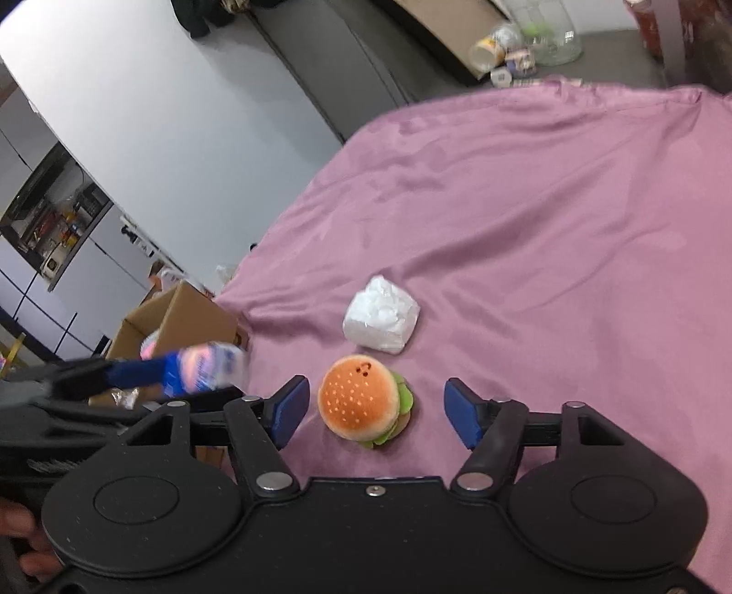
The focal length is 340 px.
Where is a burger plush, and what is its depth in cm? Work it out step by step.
Pixel: (364, 400)
Endpoints: (341, 437), (387, 368)
Apparent span = sqrt((387 - 341)^2 + (437 - 368)^2) = 83 px
Physical span: about 4.8 cm
Distance = focal length * physical span / apparent span = 340 * 4.8 / 83 = 19.7 cm
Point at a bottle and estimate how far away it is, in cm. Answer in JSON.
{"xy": [557, 40], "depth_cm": 43.6}
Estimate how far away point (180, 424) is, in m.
0.07
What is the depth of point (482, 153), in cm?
30.5
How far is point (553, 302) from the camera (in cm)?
18.5
